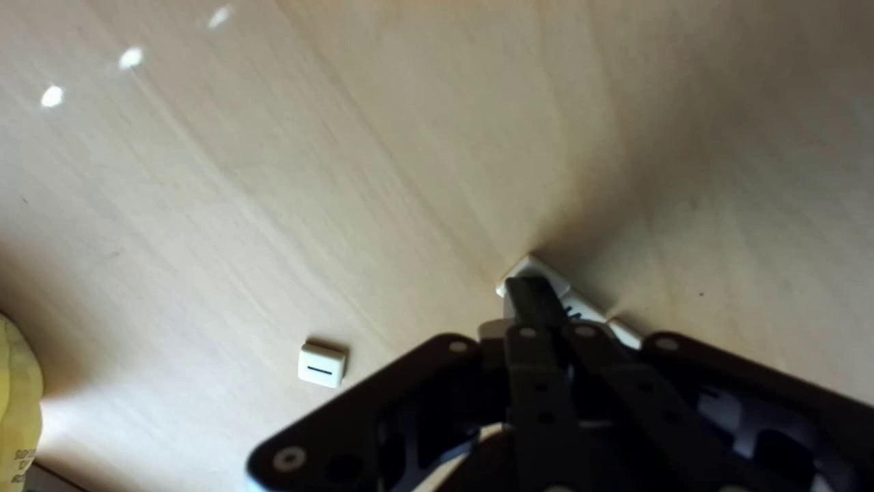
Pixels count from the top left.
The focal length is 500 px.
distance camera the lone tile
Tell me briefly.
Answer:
The lone tile lies at roughly 20.6 centimetres from the camera.
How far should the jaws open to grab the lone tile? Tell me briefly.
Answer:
Width-wise, the lone tile comes in at 1.8 centimetres.
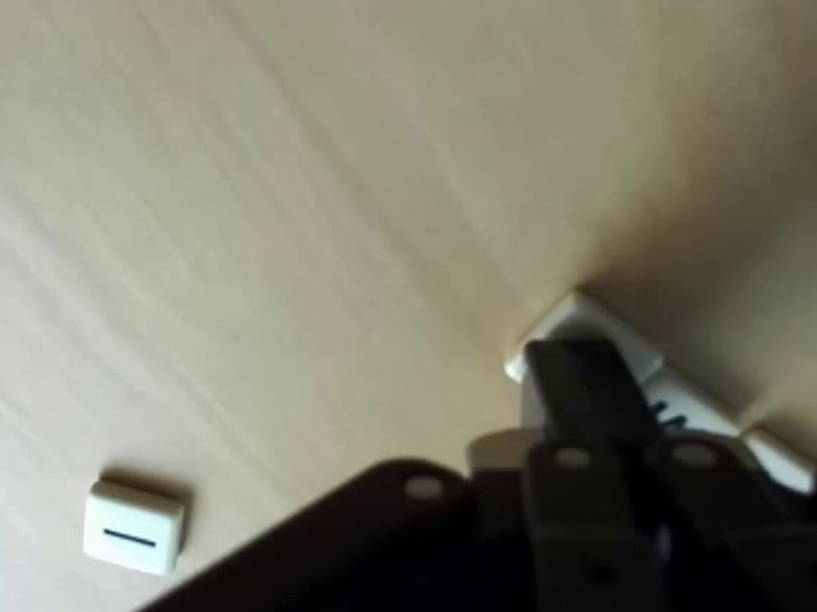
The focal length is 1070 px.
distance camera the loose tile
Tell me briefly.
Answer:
The loose tile lies at roughly 20.6 centimetres from the camera.
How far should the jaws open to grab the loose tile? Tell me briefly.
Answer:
Width-wise, the loose tile comes in at 1.9 centimetres.
